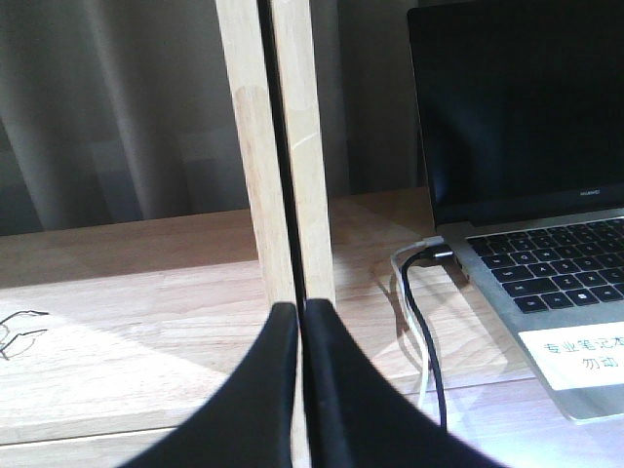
the surface at <62, 197> depth: 64.2 cm.
the surface at <232, 385>/the surface at <161, 282> closer to camera: The surface at <232, 385>.
straight-line distance the surface at <429, 176> to the surface at <232, 385>: 41.6 cm.
